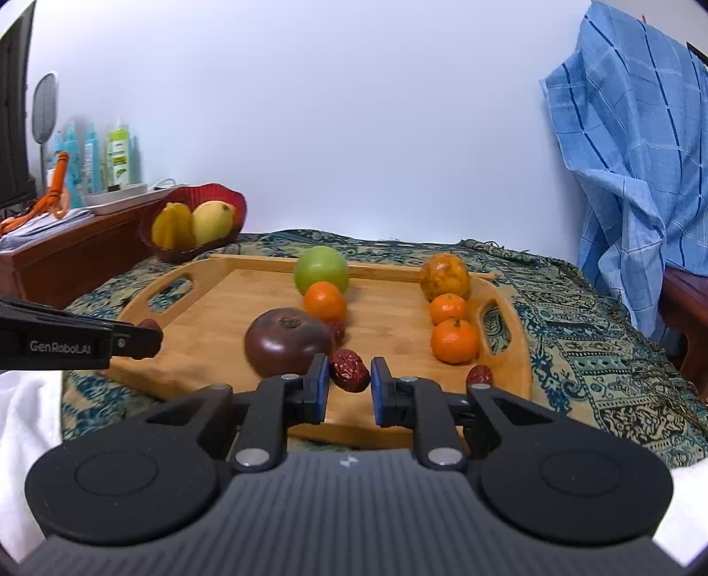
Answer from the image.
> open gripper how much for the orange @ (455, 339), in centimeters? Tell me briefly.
4.0 centimetres
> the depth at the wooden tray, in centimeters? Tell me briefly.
The wooden tray sits about 31.9 centimetres away.
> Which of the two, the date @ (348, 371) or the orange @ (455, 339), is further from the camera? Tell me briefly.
It would be the orange.
